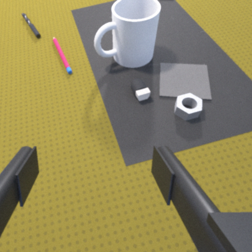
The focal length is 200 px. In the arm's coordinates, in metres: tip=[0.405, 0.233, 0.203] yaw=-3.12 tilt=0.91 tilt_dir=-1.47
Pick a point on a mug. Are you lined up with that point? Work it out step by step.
Mug: pixel (131, 32)
Where the gripper would land if lowered vertically: (105, 198)
Offset right in the image ≈ 0.050 m
Offset up in the image ≈ 0.219 m
Image right, in the arm's axes = (cos(yaw), sin(yaw)) = (cos(-3.12), sin(-3.12)) = (-1.000, -0.022)
Image up, in the arm's axes = (-sin(yaw), cos(yaw)) = (0.022, -1.000)
Move = offset right × image right + offset up × image up = 0.050 × (-1.000, -0.022) + 0.219 × (0.022, -1.000) = (-0.045, -0.220) m
Goal = tip + move = (0.405, 0.233) + (-0.045, -0.220) = (0.360, 0.013) m
Distance to move = √((-0.045)² + (-0.220)²) = 0.225 m
Lined up (within 0.02 m)? 0.225 ≥ 0.02, so no
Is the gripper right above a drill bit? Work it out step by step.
Drill bit: pixel (31, 26)
Where the gripper would land if lowered vertically: (105, 198)
Offset right in the image ≈ -0.144 m
Offset up in the image ≈ 0.358 m
Image right, in the arm's axes = (cos(yaw), sin(yaw)) = (cos(-3.12), sin(-3.12)) = (-1.000, -0.022)
Image up, in the arm's axes = (-sin(yaw), cos(yaw)) = (0.022, -1.000)
Move = offset right × image right + offset up × image up = -0.144 × (-1.000, -0.022) + 0.358 × (0.022, -1.000) = (0.152, -0.355) m
Goal = tip + move = (0.405, 0.233) + (0.152, -0.355) = (0.557, -0.122) m
Distance to move = √(0.152² + (-0.355)²) = 0.386 m
Lined up (within 0.02 m)? 0.386 ≥ 0.02, so no
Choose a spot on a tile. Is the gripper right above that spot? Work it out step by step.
Tile: pixel (184, 80)
Where the gripper would land if lowered vertically: (105, 198)
Offset right in the image ≈ 0.132 m
Offset up in the image ≈ 0.175 m
Image right, in the arm's axes = (cos(yaw), sin(yaw)) = (cos(-3.12), sin(-3.12)) = (-1.000, -0.022)
Image up, in the arm's axes = (-sin(yaw), cos(yaw)) = (0.022, -1.000)
Move = offset right × image right + offset up × image up = 0.132 × (-1.000, -0.022) + 0.175 × (0.022, -1.000) = (-0.128, -0.178) m
Goal = tip + move = (0.405, 0.233) + (-0.128, -0.178) = (0.277, 0.055) m
Distance to move = √((-0.128)² + (-0.178)²) = 0.219 m
Lined up (within 0.02 m)? 0.219 ≥ 0.02, so no
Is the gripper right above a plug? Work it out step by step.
Plug: pixel (140, 89)
Where the gripper would land if lowered vertically: (105, 198)
Offset right in the image ≈ 0.057 m
Offset up in the image ≈ 0.151 m
Image right, in the arm's axes = (cos(yaw), sin(yaw)) = (cos(-3.12), sin(-3.12)) = (-1.000, -0.022)
Image up, in the arm's axes = (-sin(yaw), cos(yaw)) = (0.022, -1.000)
Move = offset right × image right + offset up × image up = 0.057 × (-1.000, -0.022) + 0.151 × (0.022, -1.000) = (-0.054, -0.152) m
Goal = tip + move = (0.405, 0.233) + (-0.054, -0.152) = (0.351, 0.081) m
Distance to move = √((-0.054)² + (-0.152)²) = 0.161 m
Lined up (within 0.02 m)? 0.161 ≥ 0.02, so no
